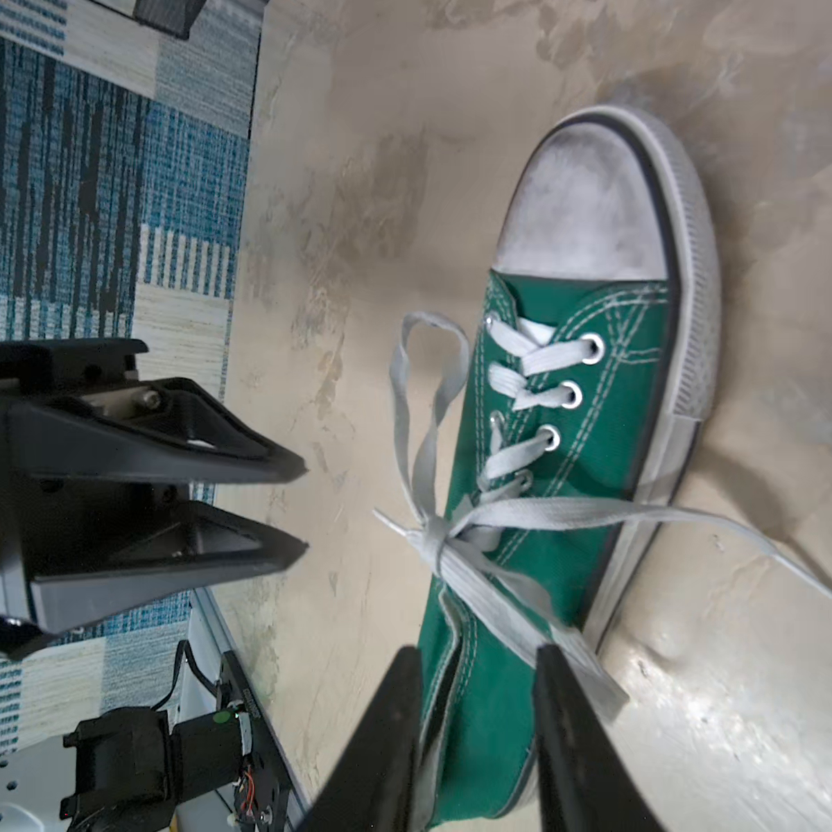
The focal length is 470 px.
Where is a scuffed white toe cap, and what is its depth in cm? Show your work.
Position in the image: (579, 223)
Edge pixels: (580, 278), (587, 123)
Size in the image = sqrt((587 - 580)^2 + (278 - 123)^2) = 155 px
Physical size: about 4.8 cm
Depth = focal length * physical size / size in the image = 470 * 4.8 / 155 = 14.6 cm
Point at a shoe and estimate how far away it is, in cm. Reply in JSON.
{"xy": [589, 371], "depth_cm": 15.4}
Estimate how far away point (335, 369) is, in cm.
37.5
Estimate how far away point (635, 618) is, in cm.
17.4
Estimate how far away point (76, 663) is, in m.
0.642
